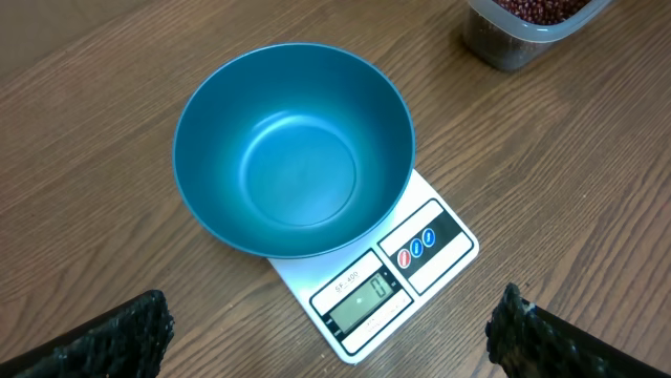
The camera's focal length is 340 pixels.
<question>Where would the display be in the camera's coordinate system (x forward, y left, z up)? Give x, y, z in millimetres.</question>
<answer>(276, -27, -86)</answer>
